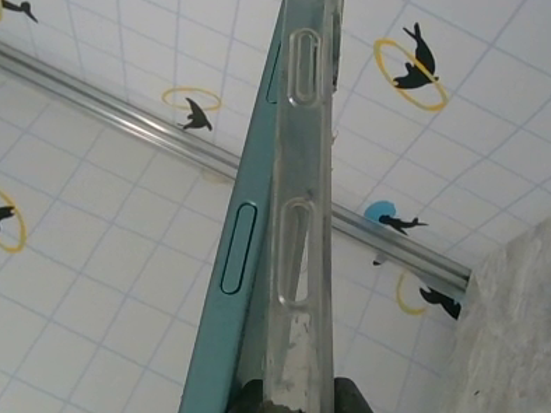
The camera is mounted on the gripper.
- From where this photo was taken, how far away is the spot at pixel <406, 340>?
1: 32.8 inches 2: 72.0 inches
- 1
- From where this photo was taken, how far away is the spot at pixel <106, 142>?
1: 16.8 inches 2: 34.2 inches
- 2
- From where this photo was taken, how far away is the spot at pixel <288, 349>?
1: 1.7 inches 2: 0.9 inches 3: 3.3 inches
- 3
